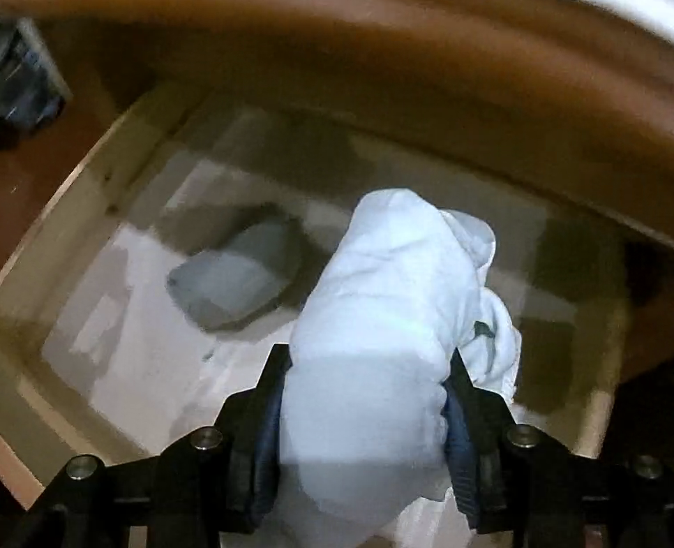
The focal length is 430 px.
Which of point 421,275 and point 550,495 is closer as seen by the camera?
point 550,495

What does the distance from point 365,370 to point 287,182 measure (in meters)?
0.26

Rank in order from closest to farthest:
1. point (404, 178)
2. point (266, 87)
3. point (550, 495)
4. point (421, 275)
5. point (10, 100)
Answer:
point (550, 495)
point (421, 275)
point (266, 87)
point (404, 178)
point (10, 100)

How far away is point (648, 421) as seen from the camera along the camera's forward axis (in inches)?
12.32

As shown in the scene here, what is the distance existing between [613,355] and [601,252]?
8.6cm

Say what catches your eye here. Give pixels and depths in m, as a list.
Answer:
- folded grey garment (235,282): 0.256 m
- open drawer (19,261): 0.246 m
- underwear (388,331): 0.098 m

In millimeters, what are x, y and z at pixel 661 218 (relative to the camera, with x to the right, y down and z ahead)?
(116, -18, 122)

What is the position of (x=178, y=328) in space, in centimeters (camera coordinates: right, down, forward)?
(-11.0, 3.9, 28.4)

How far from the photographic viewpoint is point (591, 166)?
4.90 inches

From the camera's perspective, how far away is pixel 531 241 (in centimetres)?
28.8

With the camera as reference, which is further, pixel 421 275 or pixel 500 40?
pixel 421 275

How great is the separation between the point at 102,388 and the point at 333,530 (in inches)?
9.99

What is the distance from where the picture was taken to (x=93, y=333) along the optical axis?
0.945ft

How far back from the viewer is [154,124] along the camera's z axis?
0.32 metres

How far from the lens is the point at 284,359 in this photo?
0.357ft

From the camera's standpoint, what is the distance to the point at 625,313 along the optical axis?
199 millimetres

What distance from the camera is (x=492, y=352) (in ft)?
0.41

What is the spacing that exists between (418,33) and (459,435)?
0.09 metres
